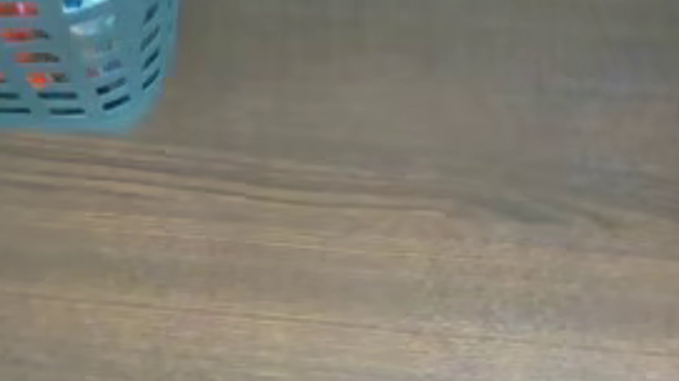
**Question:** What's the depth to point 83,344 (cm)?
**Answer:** 44.9 cm, roughly.

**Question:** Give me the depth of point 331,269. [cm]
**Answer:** It's roughly 47.8 cm from the lens.

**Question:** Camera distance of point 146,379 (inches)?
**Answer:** Close to 17.5 in.

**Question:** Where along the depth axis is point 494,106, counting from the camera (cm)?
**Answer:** Around 52.7 cm.

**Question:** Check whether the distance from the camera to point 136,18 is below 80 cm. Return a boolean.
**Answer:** true

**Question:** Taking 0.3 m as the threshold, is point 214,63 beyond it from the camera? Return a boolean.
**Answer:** true

